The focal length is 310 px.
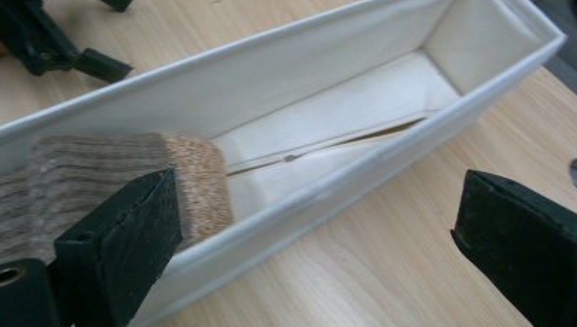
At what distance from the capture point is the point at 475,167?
294 millimetres

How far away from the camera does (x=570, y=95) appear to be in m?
0.348

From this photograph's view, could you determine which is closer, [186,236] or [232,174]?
[186,236]

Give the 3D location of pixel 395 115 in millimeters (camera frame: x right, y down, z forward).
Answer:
(102, -45, 292)

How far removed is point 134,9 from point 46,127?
8.89 inches

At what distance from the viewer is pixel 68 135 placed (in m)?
0.165

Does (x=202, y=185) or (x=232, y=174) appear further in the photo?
(x=232, y=174)

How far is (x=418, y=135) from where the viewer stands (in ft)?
0.600

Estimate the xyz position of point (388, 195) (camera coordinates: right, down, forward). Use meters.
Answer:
(0.088, 0.028, 0.270)

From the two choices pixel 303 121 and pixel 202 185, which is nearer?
pixel 202 185

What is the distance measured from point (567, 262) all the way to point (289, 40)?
193 millimetres

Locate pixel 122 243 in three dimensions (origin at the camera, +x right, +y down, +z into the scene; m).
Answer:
(-0.035, 0.017, 0.065)

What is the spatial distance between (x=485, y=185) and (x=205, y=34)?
317 millimetres

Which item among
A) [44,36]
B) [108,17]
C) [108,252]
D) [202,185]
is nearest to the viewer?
[108,252]

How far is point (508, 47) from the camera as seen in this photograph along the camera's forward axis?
260 millimetres

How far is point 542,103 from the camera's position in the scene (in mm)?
340

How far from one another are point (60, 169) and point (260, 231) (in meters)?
0.102

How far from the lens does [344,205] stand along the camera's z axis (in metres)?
0.258

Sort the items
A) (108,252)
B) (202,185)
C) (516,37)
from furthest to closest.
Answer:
(516,37) → (202,185) → (108,252)

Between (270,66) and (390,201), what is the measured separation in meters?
0.152

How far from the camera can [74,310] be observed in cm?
6.0

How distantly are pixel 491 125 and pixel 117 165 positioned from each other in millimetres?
341

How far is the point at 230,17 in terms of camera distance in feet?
1.120
